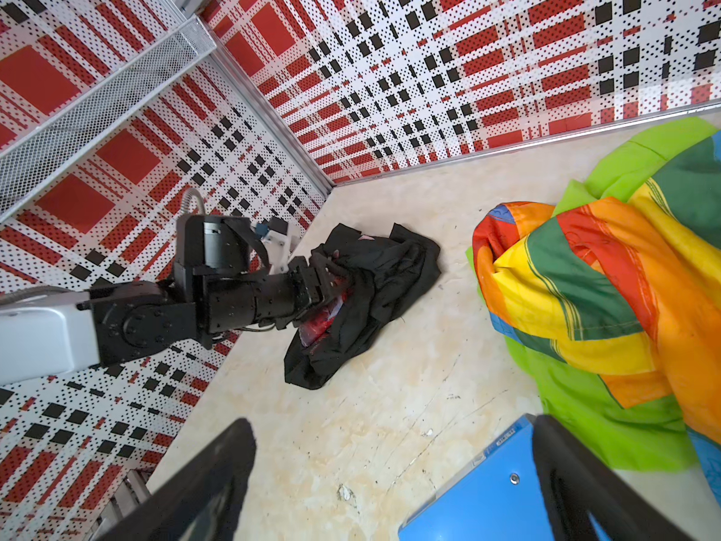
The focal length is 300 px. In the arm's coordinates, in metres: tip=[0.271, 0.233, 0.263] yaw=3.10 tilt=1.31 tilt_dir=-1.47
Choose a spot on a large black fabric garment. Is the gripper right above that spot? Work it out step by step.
Large black fabric garment: pixel (392, 265)
Spot straight below the gripper: (542, 537)
Gap right in the picture ≈ -0.108 m
Gap up in the picture ≈ 0.303 m
Picture right, in the arm's axes = (cos(yaw), sin(yaw)) = (cos(3.10), sin(3.10)) = (-0.999, 0.042)
Picture up, in the arm's axes = (-sin(yaw), cos(yaw)) = (-0.042, -0.999)
Move = gap right · picture right + gap up · picture up = -0.108 · (-0.999, 0.042) + 0.303 · (-0.042, -0.999) = (0.095, -0.307) m
Target = tip + move = (0.271, 0.233) + (0.095, -0.307) = (0.366, -0.074) m
Distance to move = √(0.095² + (-0.307)²) = 0.321 m
Lined up (within 0.02 m)? 0.321 ≥ 0.02, so no
